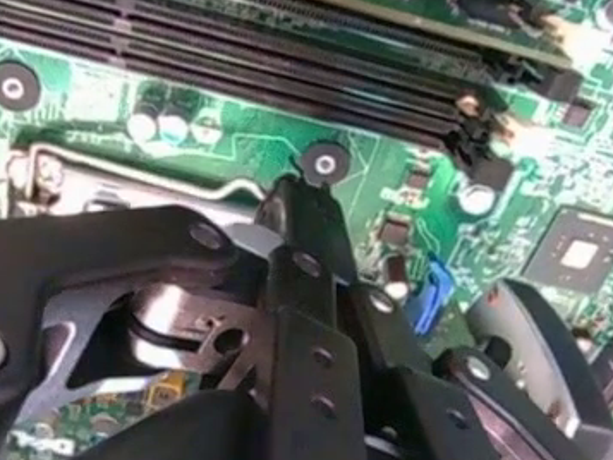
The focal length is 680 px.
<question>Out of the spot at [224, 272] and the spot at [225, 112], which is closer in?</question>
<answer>spot at [224, 272]</answer>
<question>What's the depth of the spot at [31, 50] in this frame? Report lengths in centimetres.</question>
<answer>15.1</answer>
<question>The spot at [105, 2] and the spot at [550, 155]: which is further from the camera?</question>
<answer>spot at [550, 155]</answer>
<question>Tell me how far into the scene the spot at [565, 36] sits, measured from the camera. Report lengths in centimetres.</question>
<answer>13.7</answer>
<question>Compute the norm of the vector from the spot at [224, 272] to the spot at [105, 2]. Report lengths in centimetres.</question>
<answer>6.9</answer>
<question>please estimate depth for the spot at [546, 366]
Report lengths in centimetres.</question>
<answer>13.5</answer>
